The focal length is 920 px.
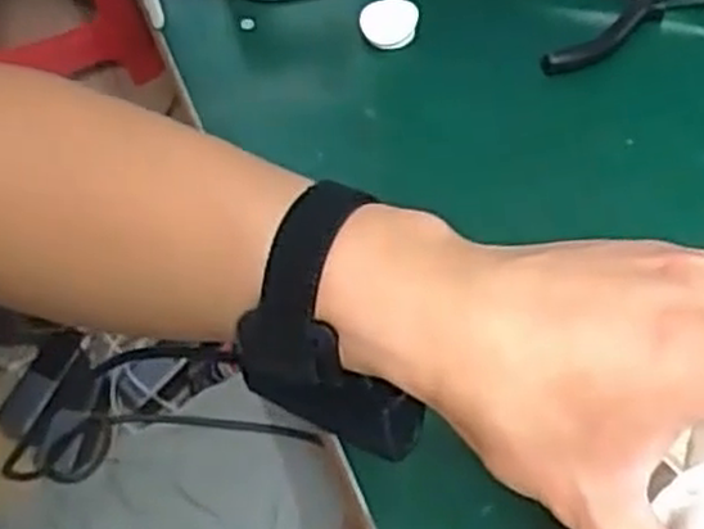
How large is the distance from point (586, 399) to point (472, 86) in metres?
0.33

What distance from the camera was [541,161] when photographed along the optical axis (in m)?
0.55

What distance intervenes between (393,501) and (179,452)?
24.7 cm

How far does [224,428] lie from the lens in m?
0.64

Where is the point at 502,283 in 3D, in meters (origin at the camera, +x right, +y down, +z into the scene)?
(0.048, 0.005, 0.302)

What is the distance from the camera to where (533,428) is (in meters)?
0.29

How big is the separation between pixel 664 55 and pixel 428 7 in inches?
5.96

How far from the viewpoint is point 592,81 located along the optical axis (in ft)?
1.82

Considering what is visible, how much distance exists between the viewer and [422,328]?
29.9 cm

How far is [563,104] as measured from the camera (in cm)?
55.2

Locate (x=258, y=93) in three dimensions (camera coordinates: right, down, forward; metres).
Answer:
(-0.063, -0.116, 0.614)

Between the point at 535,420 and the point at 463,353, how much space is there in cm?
2.9

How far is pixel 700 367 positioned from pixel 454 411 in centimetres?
7.7

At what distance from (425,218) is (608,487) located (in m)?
0.10

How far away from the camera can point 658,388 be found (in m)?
0.27

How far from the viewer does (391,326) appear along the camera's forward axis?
302mm

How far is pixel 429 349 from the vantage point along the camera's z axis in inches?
11.72

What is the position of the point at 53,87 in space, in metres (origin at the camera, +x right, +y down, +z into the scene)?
(-0.122, -0.072, 0.369)
